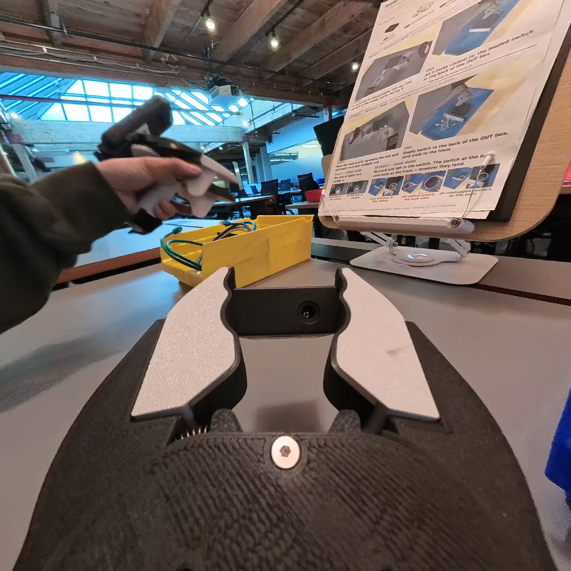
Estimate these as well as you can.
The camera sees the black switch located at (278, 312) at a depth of 0.120 m.
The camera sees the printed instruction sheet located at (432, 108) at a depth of 0.354 m.
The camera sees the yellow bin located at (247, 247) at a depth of 0.443 m.
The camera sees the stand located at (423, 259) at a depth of 0.458 m.
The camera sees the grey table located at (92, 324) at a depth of 0.397 m.
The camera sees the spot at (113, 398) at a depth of 0.064 m.
